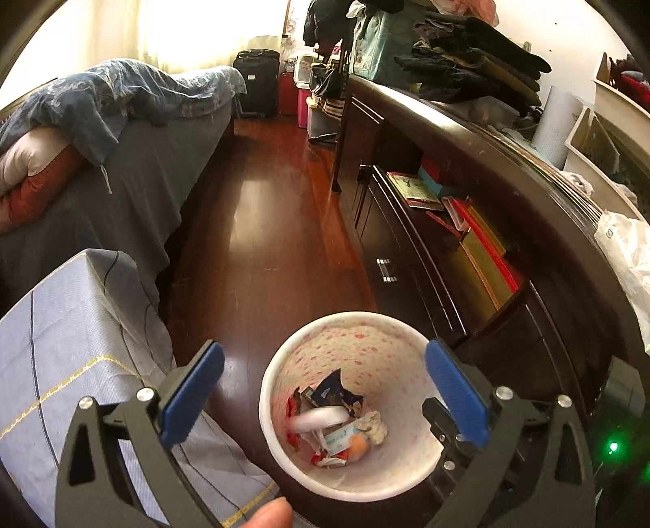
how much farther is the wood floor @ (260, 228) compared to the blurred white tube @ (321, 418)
Roughly 68.2cm.

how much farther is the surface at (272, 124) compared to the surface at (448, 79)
Roughly 165.0cm.

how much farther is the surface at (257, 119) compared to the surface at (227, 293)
Roughly 128.3cm.

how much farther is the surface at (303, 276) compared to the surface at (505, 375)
Roughly 62.2cm.

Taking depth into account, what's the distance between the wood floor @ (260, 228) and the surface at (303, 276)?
31.5cm or so.

